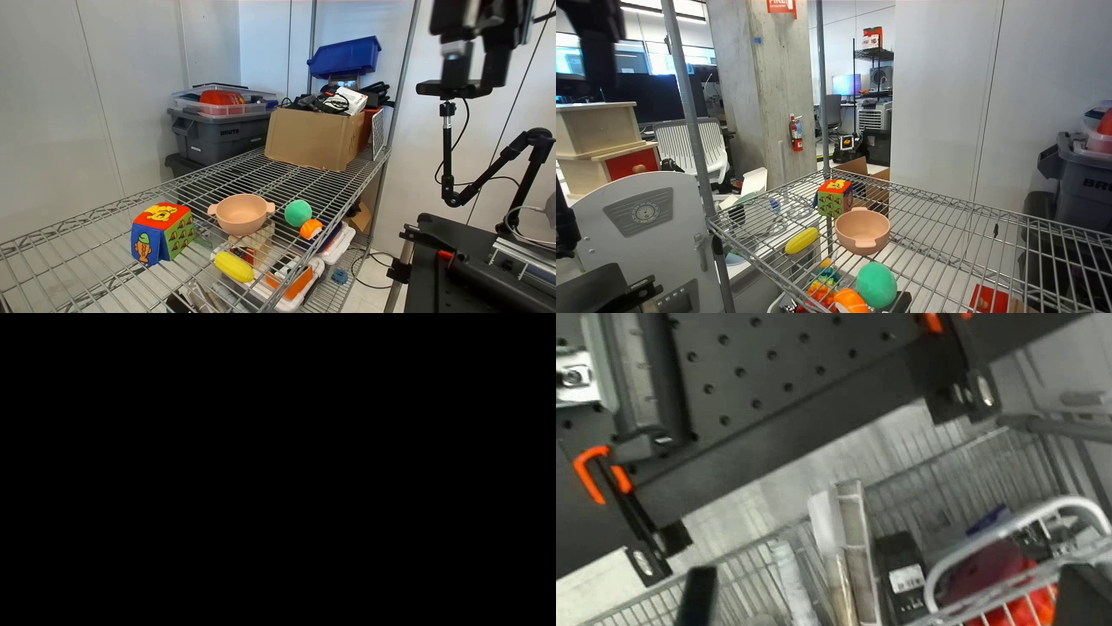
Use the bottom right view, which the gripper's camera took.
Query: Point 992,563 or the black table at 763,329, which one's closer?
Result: the black table at 763,329
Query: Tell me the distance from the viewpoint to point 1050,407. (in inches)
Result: roughly 40.7 in
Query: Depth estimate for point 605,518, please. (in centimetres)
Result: roughly 45.6 cm
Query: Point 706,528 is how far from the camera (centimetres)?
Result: roughly 116.0 cm
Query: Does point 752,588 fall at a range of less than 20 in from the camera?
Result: no
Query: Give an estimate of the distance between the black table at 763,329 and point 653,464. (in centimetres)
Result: roughly 12.6 cm
